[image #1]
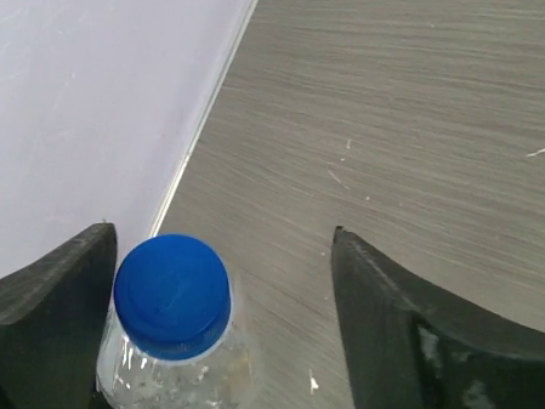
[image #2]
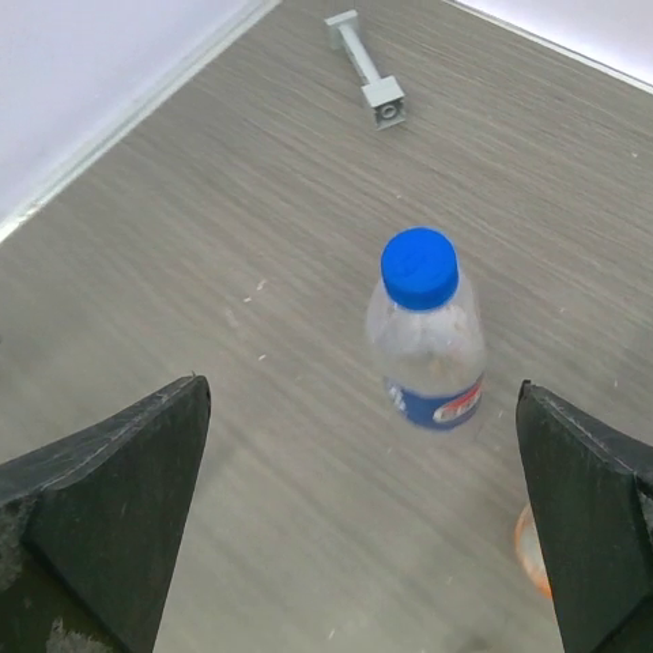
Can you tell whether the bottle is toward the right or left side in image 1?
Left
